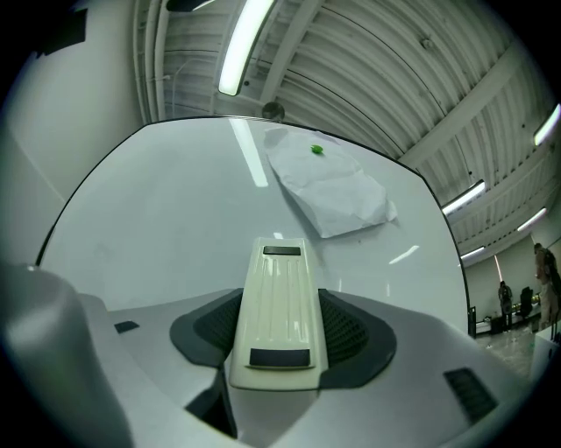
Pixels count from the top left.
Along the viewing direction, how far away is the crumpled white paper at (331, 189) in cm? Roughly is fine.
approx. 20 cm
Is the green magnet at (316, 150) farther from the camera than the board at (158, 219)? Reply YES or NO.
YES
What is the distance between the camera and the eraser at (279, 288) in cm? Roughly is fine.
approx. 10 cm
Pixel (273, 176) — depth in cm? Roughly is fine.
approx. 21 cm
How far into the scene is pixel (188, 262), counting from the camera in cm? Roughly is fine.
approx. 13 cm
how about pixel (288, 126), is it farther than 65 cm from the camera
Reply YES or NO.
NO
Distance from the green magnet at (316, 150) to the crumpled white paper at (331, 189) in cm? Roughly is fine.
approx. 13 cm
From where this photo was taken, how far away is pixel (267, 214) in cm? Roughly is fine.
approx. 17 cm
